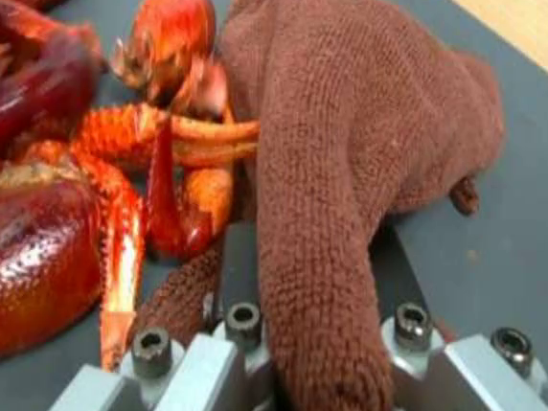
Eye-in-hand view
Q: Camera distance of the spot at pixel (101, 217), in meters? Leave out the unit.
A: 0.114
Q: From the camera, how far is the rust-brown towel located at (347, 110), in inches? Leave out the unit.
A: 4.4
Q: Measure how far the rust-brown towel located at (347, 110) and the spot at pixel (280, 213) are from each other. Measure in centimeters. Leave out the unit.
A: 2.9
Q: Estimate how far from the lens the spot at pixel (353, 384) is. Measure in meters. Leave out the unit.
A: 0.080
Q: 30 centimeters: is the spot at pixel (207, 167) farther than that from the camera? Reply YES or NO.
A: NO
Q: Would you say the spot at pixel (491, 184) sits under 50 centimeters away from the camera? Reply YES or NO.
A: YES
